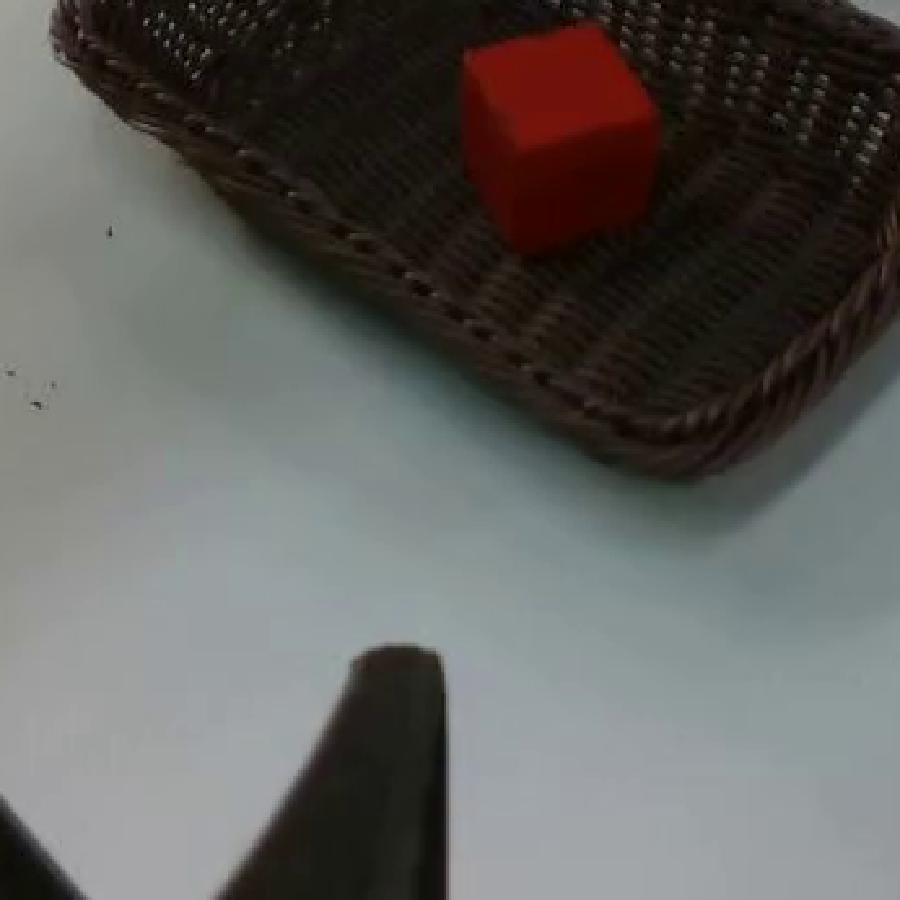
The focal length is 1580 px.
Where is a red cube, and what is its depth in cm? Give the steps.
Position in the image: (558, 115)
Opposite edges: (533, 37), (586, 235)
Size in the image = sqrt((586 - 533)^2 + (235 - 37)^2) = 205 px
True size ≈ 6.7 cm
Distance = focal length * true size / size in the image = 1580 * 6.7 / 205 = 51.6 cm
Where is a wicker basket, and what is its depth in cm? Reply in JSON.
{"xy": [284, 32], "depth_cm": 59.8}
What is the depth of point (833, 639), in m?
0.44
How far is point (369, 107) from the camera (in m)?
0.58
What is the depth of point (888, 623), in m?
0.44
